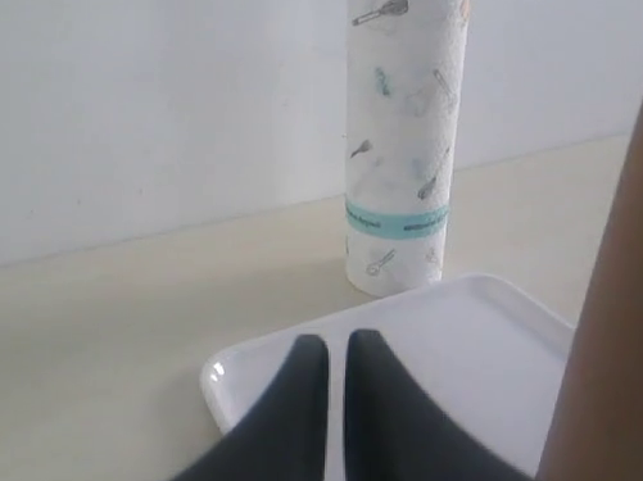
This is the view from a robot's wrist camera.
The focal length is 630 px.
Looking at the spot at column 253, row 105 and the spot at column 241, row 475, the one further back is the spot at column 253, row 105.
Looking through the camera, the spot at column 466, row 254 is about 22.5 inches away.
Ranking the spot at column 268, row 167 and the spot at column 530, row 402 by depth, the farther comes out as the spot at column 268, row 167.
The vector from the spot at column 42, row 445 to the spot at column 530, row 402 has a length of 11.9 inches.
From the lens, the spot at column 42, row 445 is about 15.0 inches away.
The distance from the camera to the spot at column 117, row 202 is 22.7 inches.
